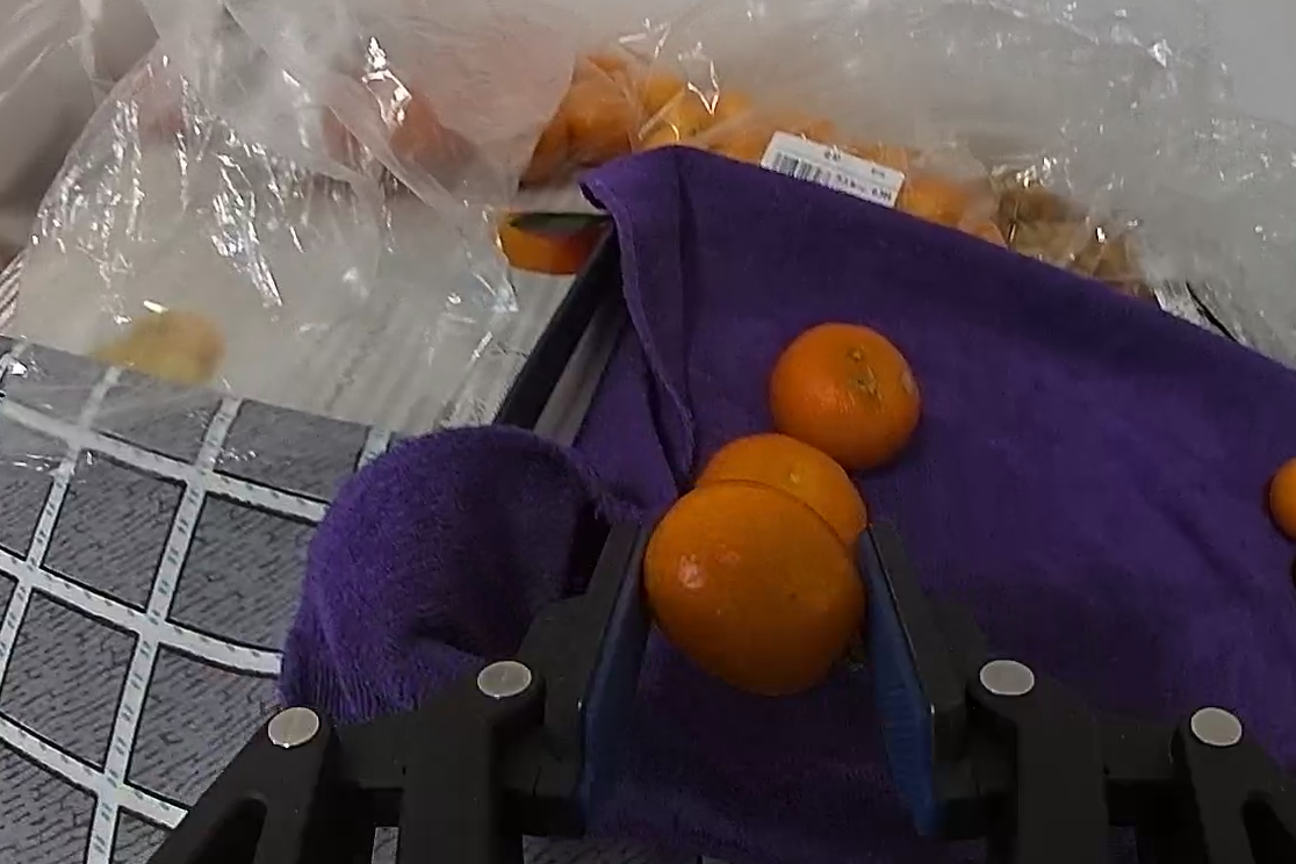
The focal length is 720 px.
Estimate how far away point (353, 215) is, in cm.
18.5
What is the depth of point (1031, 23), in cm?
29.4
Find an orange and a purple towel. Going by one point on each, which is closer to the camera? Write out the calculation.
Orange: at (748, 580), depth ~ 9.8 cm
Purple towel: at (1084, 475), depth ~ 21.7 cm
Depths: 9.8 < 21.7
Closer to the camera: orange
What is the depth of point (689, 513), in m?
0.105
